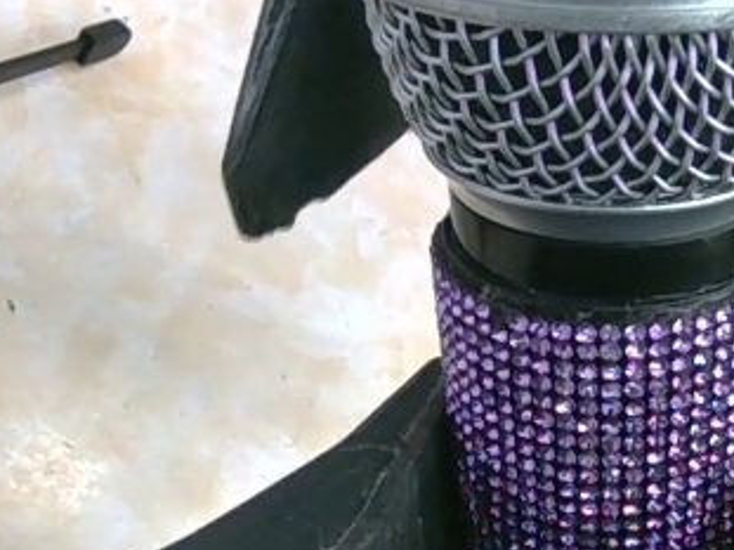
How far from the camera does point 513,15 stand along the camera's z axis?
0.256 feet

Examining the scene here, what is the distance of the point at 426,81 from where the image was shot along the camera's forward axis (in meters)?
0.089

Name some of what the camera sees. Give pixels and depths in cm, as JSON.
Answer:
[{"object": "purple microphone", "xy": [614, 496], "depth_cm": 10.0}]

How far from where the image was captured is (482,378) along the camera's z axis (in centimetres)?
10.2

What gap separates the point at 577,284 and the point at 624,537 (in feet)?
0.090

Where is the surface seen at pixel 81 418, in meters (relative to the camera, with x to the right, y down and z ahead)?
(-0.088, 0.046, 0.358)

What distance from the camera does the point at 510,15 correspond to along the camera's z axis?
3.07 inches

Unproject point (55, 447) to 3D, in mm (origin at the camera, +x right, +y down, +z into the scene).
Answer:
(-94, 54, 351)

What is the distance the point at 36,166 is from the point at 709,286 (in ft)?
1.099

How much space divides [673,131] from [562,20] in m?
0.014

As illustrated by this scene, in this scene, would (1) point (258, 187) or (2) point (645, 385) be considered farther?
(1) point (258, 187)

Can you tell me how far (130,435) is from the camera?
36.1 cm

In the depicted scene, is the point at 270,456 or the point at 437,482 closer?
the point at 437,482

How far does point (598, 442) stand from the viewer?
0.320 feet

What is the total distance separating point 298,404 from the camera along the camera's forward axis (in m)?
0.389

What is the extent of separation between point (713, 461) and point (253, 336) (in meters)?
0.303

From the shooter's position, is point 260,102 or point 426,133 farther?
point 260,102

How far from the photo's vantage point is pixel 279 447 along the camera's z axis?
1.242 feet
